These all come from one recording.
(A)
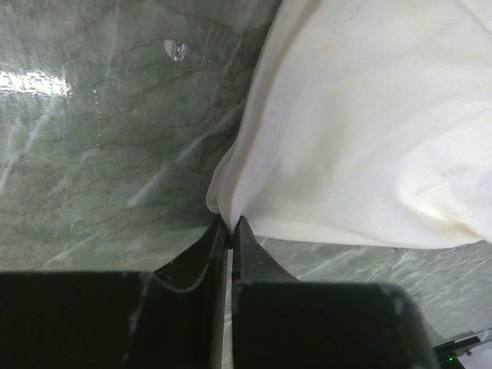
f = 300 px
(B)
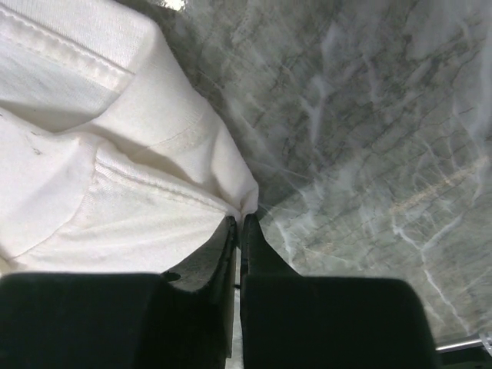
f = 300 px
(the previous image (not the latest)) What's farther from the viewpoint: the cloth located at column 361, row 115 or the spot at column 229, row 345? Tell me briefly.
The cloth located at column 361, row 115 is further away.
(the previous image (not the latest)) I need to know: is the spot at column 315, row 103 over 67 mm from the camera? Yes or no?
Yes.
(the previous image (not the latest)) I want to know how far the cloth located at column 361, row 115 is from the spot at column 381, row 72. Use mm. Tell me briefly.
About 20 mm.
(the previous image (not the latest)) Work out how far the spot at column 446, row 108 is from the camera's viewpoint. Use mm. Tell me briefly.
The depth is 151 mm.
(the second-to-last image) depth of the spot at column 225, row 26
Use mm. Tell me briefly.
Roughly 96 mm.
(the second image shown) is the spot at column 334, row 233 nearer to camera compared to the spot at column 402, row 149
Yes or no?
No.
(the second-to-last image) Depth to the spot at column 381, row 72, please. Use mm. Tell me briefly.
I'd say 126 mm.
